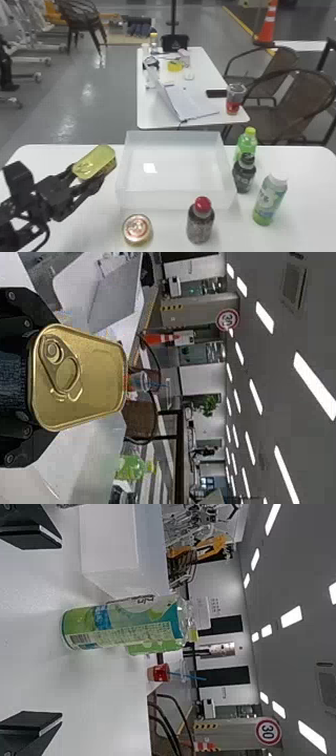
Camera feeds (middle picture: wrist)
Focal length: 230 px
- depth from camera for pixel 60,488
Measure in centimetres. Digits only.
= 47.8
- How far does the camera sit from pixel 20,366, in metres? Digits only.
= 0.120
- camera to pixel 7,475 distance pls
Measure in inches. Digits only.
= 14.7
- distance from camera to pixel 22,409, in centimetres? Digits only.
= 12.2
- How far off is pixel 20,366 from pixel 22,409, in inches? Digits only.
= 0.9
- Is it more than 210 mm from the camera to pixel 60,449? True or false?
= true
